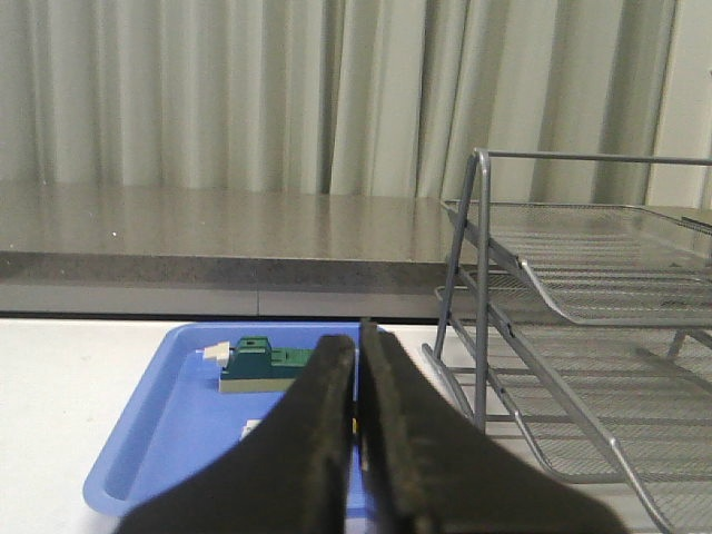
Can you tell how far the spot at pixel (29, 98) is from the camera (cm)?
126.1 cm
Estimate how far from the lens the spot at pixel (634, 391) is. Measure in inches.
23.2 in
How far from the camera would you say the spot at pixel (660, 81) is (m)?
1.308 m
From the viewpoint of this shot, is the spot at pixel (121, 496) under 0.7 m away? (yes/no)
yes
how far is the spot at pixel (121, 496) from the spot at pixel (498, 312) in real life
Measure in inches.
12.9 in
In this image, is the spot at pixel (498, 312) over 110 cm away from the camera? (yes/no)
no
